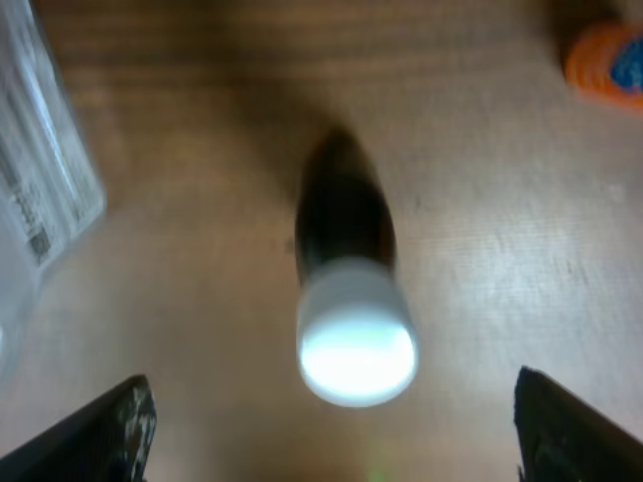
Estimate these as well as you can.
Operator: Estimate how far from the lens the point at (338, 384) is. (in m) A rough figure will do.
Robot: It's roughly 0.11 m from the lens.
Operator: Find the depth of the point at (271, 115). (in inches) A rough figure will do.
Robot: Looks like 7 in.
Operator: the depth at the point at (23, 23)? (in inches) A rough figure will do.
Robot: The point at (23, 23) sits about 6 in away.
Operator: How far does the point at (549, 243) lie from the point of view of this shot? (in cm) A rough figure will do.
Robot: About 21 cm.
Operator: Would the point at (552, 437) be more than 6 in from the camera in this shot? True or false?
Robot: False
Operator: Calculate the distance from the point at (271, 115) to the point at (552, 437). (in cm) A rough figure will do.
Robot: Roughly 15 cm.
